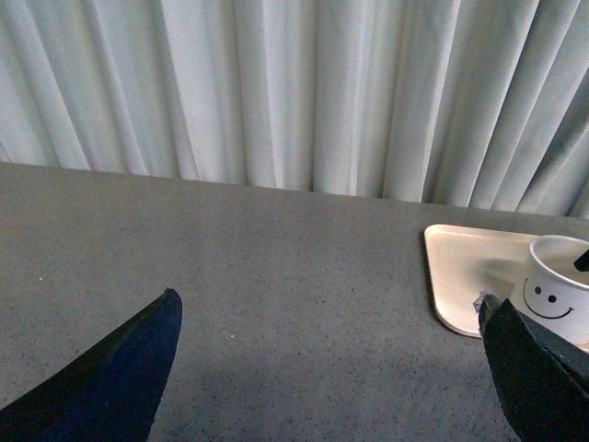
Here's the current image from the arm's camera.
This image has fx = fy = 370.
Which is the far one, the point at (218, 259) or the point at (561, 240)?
the point at (218, 259)
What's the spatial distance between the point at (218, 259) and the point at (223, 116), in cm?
about 29.5cm
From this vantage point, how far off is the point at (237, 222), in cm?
about 61.8cm
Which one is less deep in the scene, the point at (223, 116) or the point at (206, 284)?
the point at (206, 284)
